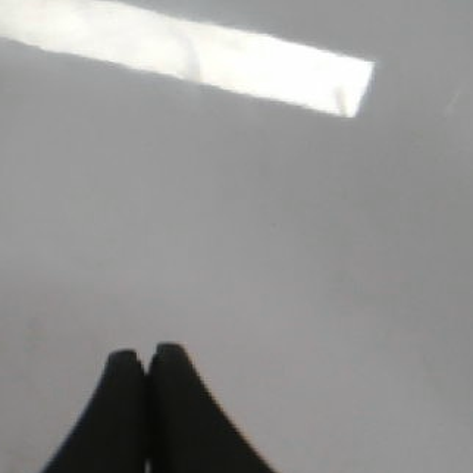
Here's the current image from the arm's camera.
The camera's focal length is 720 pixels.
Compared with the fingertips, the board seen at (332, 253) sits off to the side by 5 centimetres to the right.
